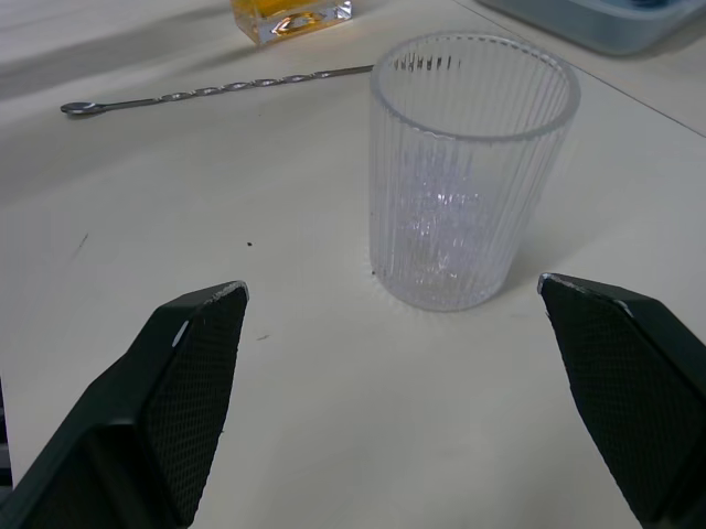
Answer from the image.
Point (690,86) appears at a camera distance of 29.6 cm.
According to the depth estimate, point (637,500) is 7.0 cm from the camera.
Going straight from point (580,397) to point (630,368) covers 1.9 cm.
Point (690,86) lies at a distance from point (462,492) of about 31.9 cm.
